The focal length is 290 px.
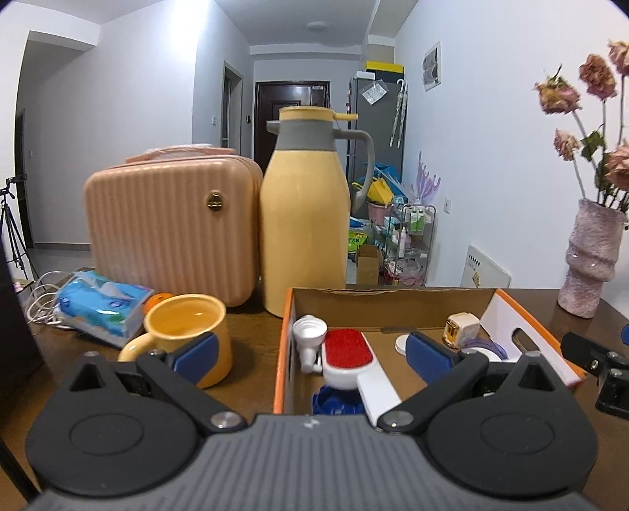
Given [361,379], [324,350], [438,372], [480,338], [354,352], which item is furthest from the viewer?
[480,338]

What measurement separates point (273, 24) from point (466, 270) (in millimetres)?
3703

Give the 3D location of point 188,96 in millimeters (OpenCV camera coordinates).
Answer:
(-1137, -1510, 2190)

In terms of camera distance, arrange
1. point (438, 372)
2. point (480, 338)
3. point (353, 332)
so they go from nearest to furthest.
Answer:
point (438, 372), point (353, 332), point (480, 338)

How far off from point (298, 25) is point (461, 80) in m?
2.756

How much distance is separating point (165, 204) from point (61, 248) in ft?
12.331

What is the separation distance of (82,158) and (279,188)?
3347mm

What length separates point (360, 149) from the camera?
2.778m

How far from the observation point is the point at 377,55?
293.4cm

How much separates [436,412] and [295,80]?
4902mm

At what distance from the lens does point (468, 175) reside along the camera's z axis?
1.444 metres

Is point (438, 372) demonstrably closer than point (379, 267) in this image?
Yes

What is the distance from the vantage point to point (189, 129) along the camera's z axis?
2.305m

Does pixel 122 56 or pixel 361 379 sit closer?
pixel 361 379

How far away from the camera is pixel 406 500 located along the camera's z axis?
35 millimetres

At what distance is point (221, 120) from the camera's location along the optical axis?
308.7cm

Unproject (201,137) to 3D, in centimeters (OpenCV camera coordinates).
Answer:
(-109.8, -122.3, 255.2)

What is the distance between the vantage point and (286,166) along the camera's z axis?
392 millimetres

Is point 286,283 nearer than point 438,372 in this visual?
No

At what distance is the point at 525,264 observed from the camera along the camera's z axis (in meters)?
0.944

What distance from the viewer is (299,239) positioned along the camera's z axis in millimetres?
414

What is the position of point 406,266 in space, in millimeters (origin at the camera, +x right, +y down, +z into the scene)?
(693, 33, 2106)

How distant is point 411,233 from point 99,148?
312.2 cm
